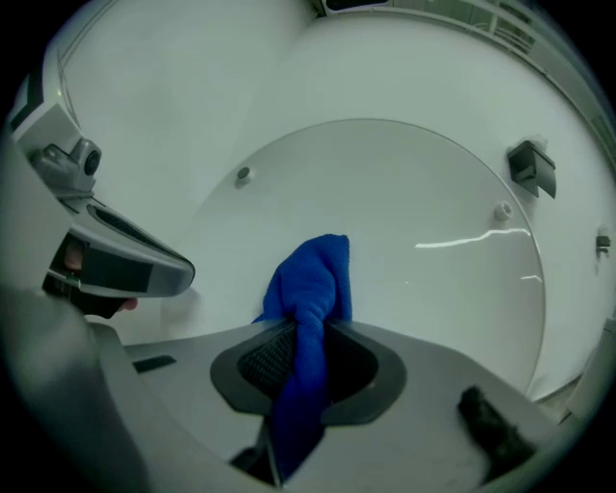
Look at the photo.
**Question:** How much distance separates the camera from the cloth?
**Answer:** 107 millimetres

